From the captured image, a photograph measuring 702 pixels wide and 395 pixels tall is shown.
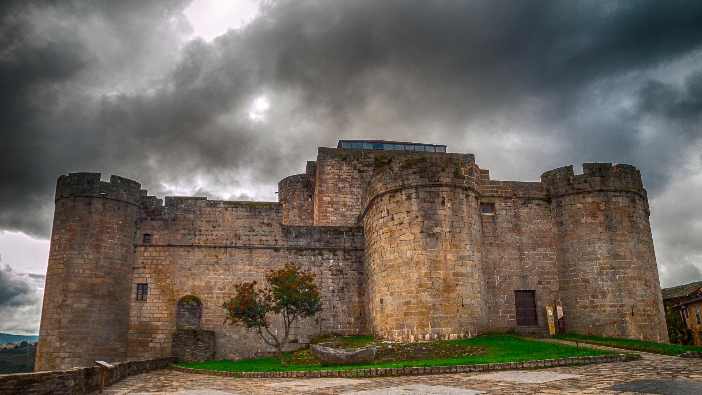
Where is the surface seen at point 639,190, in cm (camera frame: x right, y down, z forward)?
(1238, -32, 2208)

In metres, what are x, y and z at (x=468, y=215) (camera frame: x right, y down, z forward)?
(4.61, 0.70, 20.16)

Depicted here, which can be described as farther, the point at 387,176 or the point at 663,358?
the point at 387,176

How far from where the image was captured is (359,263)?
966 inches

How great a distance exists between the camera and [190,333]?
22.2m

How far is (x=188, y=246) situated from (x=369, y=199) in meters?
8.69

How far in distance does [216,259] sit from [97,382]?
12.6 meters

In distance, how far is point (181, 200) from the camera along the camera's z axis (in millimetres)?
24500

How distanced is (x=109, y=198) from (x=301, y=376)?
1407 cm

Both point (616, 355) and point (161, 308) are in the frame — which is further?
point (161, 308)

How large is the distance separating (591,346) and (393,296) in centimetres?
698

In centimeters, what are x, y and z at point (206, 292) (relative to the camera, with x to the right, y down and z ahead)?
(-660, 433, 2339)

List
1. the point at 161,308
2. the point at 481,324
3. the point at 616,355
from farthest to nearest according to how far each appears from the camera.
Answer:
the point at 161,308 > the point at 481,324 > the point at 616,355

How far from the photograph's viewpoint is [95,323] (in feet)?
69.7

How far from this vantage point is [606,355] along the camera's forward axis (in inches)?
516

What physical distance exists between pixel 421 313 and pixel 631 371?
8582 mm

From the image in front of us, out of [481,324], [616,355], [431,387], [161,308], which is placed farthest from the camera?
[161,308]

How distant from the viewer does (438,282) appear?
18.9 meters

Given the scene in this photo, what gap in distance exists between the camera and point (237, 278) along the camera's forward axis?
77.9 feet

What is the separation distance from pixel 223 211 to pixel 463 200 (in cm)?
1139

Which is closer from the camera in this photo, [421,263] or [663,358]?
[663,358]

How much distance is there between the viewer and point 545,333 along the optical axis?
2122 centimetres

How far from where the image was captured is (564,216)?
22.2 metres
